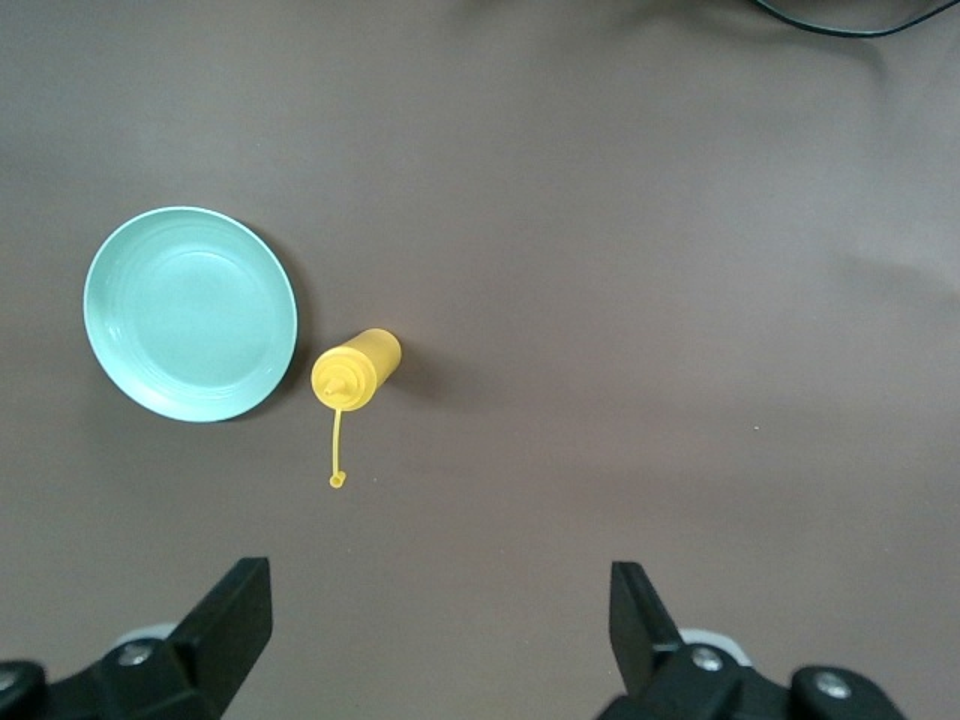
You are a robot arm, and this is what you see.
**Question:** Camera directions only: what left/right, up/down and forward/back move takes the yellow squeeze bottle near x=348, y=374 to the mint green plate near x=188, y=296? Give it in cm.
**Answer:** 18.7 to the left, then 7.1 up, then 14.4 forward

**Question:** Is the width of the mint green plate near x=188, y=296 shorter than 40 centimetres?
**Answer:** Yes

